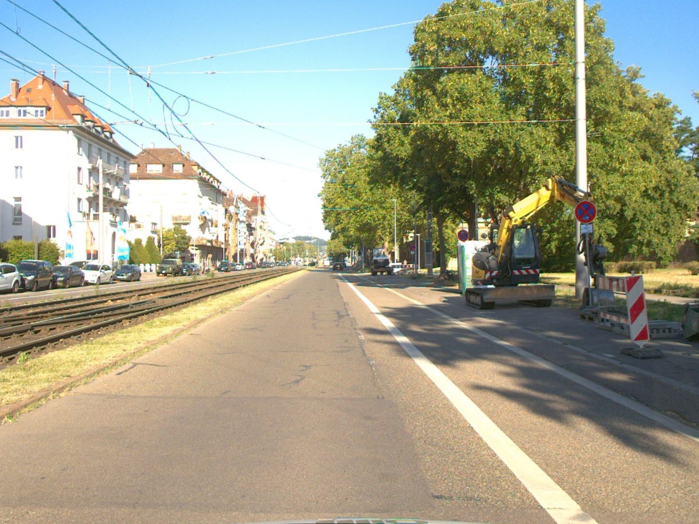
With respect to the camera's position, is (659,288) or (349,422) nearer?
(349,422)

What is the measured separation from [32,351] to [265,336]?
458 centimetres

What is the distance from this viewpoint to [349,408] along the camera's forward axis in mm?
7583

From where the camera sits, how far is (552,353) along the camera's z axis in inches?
501

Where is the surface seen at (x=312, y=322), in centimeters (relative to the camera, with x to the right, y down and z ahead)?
(-96, 146, 1796)

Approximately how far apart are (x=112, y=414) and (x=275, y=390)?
2.16 meters

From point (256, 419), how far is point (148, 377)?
2.93m

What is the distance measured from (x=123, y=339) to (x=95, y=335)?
82.7 inches

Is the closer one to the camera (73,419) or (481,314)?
(73,419)

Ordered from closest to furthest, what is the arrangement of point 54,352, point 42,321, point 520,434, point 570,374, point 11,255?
1. point 520,434
2. point 570,374
3. point 54,352
4. point 42,321
5. point 11,255

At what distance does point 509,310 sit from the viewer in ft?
71.6

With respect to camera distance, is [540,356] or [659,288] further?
[659,288]

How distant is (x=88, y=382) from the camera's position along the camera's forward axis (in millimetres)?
8612

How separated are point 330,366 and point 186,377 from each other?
216 cm

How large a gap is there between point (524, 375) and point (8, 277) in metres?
35.9

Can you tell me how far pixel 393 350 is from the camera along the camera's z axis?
41.2 ft

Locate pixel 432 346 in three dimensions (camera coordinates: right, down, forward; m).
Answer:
(1.59, 1.53, 13.50)

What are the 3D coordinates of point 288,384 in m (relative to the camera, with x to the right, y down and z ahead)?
(-0.78, 1.50, 9.06)

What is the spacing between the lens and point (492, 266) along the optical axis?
76.6 feet

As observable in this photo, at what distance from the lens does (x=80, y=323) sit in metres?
16.9

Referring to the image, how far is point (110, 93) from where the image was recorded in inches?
811

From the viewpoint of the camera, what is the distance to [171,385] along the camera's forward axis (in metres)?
8.76

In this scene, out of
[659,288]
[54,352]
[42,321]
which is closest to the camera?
[54,352]
